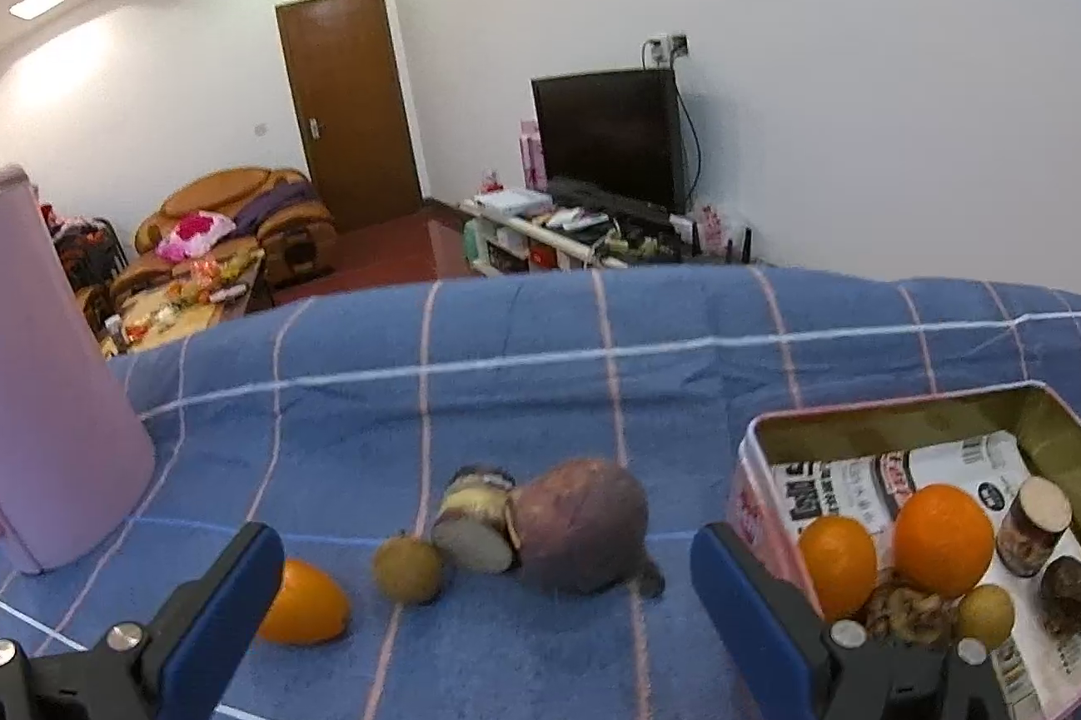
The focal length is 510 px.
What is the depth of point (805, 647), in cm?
6.2
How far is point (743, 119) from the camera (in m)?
1.141
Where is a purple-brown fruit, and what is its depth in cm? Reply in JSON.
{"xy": [580, 519], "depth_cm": 15.7}
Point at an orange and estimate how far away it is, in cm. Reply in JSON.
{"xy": [839, 553], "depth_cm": 12.8}
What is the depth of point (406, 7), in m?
3.185
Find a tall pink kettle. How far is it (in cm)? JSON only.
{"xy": [52, 467], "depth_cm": 20.2}
